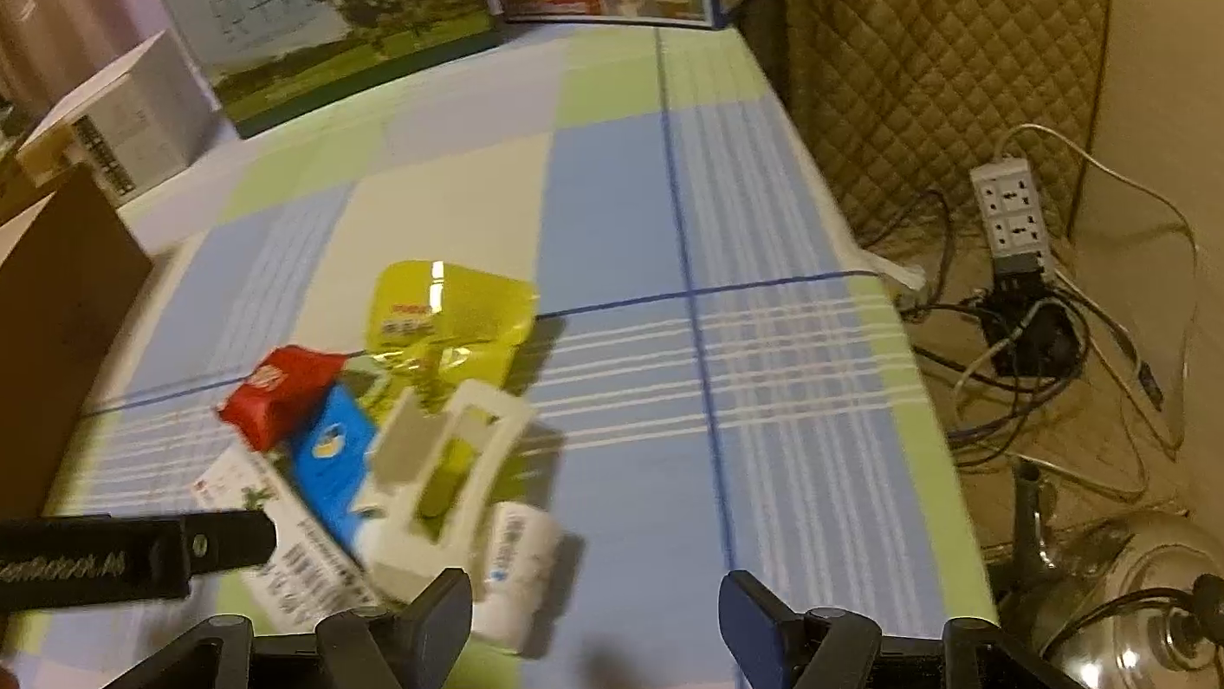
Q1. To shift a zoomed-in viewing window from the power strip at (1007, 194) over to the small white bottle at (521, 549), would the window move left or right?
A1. left

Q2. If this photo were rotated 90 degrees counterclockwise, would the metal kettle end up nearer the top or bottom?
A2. top

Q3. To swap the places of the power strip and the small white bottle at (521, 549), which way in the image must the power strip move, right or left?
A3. left

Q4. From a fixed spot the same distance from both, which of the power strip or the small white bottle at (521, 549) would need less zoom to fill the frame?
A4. the power strip

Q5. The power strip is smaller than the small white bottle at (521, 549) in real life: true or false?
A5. false

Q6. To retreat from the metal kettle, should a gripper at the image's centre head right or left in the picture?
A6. left

